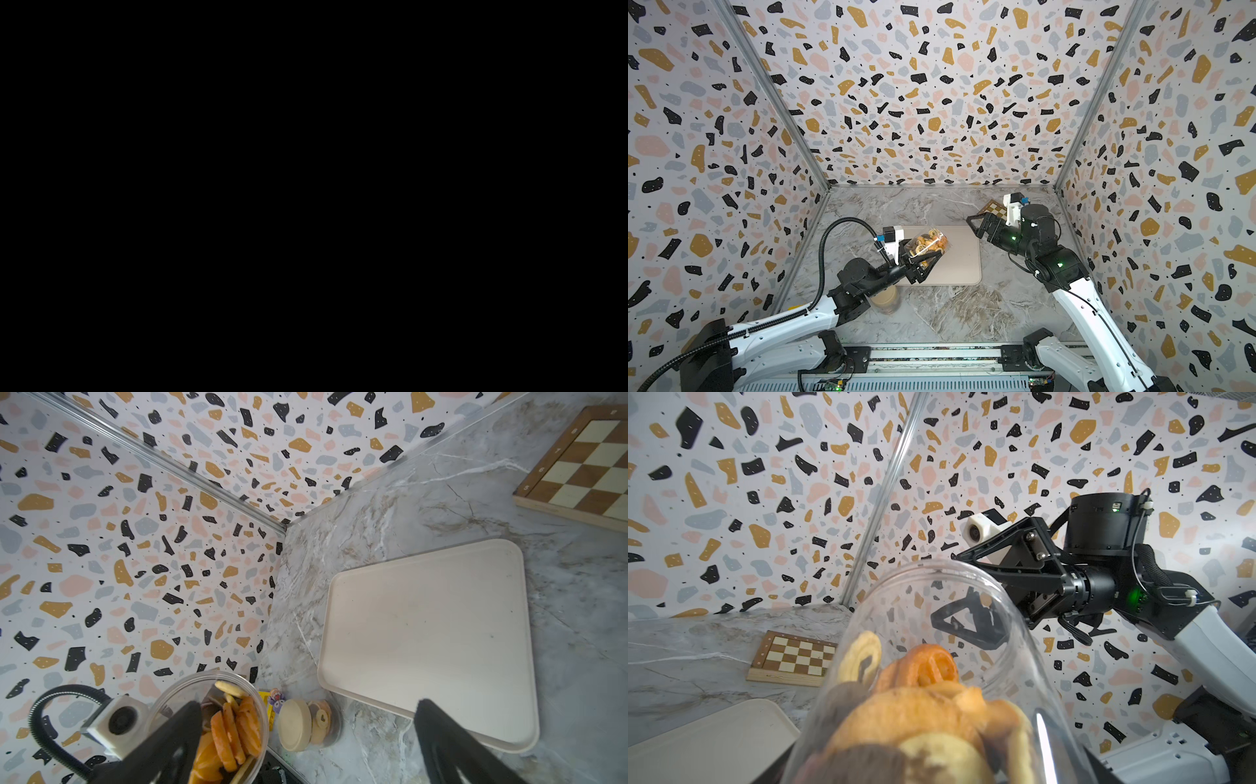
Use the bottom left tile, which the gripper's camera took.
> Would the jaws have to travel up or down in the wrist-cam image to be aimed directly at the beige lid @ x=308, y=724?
down
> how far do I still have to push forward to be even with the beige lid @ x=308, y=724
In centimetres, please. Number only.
18.9
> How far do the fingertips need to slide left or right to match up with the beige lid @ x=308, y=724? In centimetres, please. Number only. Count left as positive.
0.5
